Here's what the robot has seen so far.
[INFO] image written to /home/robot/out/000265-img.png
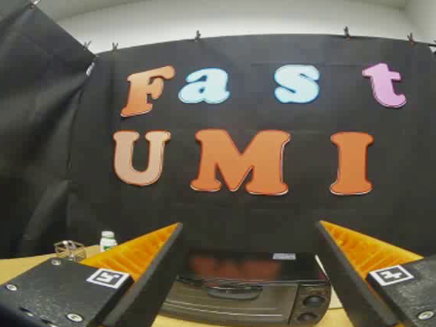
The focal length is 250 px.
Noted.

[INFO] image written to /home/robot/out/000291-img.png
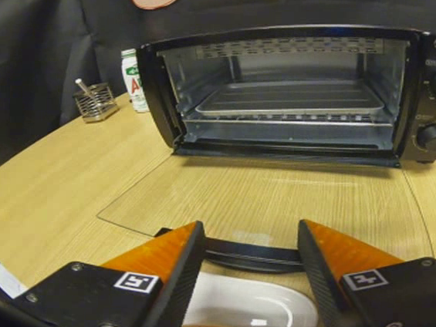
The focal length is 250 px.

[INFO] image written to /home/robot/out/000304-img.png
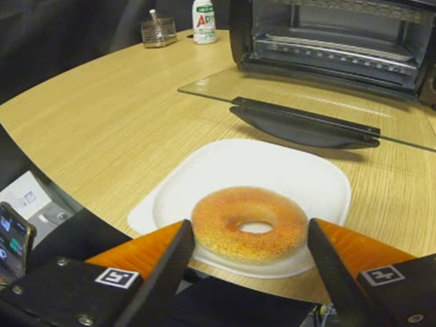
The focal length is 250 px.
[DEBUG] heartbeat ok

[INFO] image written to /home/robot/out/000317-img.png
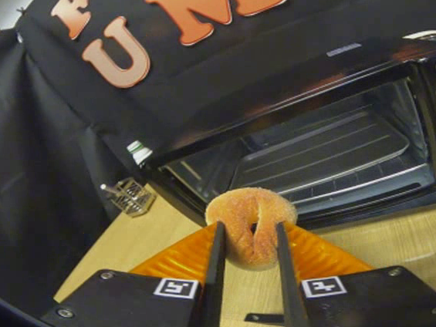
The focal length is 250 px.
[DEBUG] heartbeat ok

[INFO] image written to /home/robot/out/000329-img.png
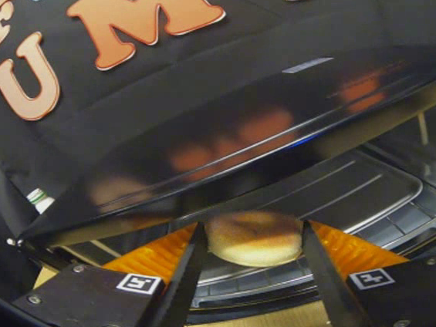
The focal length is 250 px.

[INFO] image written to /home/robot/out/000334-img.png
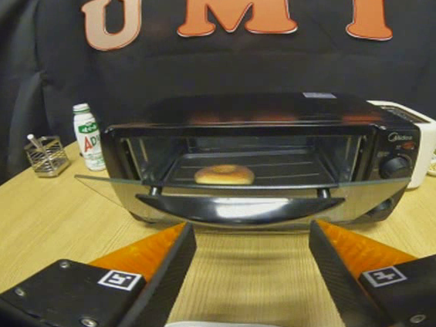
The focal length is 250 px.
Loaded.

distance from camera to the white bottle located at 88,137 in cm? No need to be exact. 54
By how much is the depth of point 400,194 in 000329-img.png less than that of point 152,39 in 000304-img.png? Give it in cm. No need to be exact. 49
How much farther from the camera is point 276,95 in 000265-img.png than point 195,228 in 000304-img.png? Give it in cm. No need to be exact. 76
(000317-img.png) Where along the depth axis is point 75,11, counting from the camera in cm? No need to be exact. 68
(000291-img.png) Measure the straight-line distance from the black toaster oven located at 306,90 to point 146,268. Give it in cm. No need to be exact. 35
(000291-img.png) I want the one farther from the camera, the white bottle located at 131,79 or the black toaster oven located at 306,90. white bottle
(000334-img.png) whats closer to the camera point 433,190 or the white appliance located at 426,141 white appliance located at 426,141
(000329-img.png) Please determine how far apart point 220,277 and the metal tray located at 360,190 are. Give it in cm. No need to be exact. 15
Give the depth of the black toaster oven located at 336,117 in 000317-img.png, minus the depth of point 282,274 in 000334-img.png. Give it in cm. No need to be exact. 12
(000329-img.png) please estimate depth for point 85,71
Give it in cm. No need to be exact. 53
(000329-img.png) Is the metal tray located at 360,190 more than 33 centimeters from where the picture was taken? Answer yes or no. No
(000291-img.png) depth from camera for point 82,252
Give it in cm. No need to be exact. 23
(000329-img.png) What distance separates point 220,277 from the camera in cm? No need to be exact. 19
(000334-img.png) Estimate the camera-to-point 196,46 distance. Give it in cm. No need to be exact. 71
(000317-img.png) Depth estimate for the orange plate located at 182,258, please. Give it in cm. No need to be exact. 11
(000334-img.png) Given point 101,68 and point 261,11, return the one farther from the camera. point 101,68
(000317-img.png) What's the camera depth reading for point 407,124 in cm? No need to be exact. 20
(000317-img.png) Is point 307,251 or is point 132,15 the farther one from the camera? point 132,15
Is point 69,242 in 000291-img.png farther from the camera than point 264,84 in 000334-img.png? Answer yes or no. No
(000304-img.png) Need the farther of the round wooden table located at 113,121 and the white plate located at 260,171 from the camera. round wooden table
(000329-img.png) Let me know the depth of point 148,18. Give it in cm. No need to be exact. 47
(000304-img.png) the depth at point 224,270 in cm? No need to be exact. 15
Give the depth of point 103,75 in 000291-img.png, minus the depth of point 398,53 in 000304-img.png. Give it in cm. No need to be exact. 78
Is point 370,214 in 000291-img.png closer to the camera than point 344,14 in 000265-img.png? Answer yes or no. Yes
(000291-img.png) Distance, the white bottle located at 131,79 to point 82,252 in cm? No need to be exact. 48
